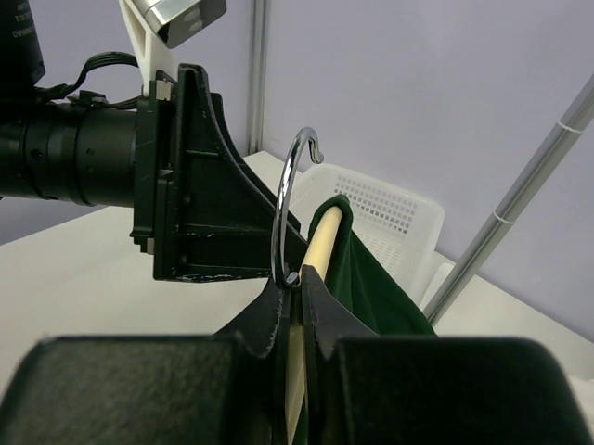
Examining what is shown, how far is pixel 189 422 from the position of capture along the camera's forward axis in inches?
1.16

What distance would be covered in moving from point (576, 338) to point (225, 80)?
0.835 m

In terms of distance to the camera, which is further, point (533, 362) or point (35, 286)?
point (35, 286)

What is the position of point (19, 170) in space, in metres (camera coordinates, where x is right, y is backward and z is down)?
(-0.144, -0.184, -0.029)

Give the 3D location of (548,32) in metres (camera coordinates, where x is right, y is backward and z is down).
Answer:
(0.325, -0.471, -0.254)

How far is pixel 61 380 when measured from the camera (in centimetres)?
3.2

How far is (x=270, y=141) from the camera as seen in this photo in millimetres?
934

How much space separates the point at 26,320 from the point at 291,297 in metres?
0.550

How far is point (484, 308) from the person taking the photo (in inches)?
24.30

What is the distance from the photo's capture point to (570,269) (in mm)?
569

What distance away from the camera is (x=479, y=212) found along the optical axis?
63.3 centimetres

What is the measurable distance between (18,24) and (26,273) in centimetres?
51.8

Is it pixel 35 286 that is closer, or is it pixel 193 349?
pixel 193 349

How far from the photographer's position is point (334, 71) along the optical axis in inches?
28.17

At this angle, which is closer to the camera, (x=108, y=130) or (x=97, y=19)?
(x=108, y=130)

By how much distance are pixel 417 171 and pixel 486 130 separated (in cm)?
14.3

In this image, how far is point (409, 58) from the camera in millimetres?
606
